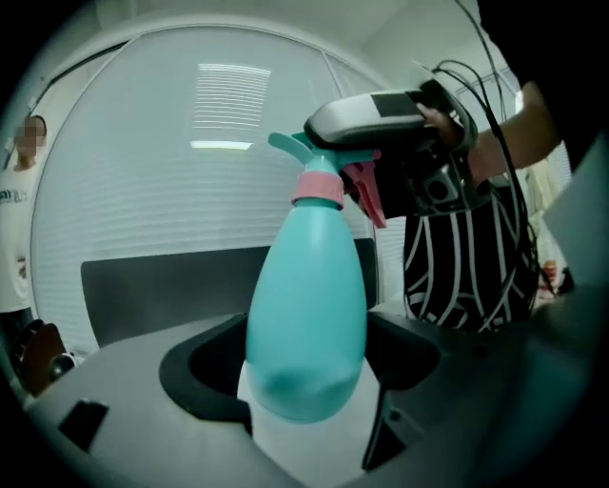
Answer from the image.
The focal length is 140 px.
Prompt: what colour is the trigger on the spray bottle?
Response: The trigger is pink.

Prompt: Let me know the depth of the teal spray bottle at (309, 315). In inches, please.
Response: 2.7

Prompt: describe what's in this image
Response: A fisheye wrist-camera view of a teal spray bottle standing upright between dark gripper jaws, with a person holding a cabled handheld device behind it and another person at the far left.

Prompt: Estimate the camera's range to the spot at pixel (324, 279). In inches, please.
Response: 2.8

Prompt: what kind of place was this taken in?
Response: It's indoors, in a room that looks like an office or lab with pale blinds or panels behind.

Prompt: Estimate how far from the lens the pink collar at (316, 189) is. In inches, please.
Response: 3.3

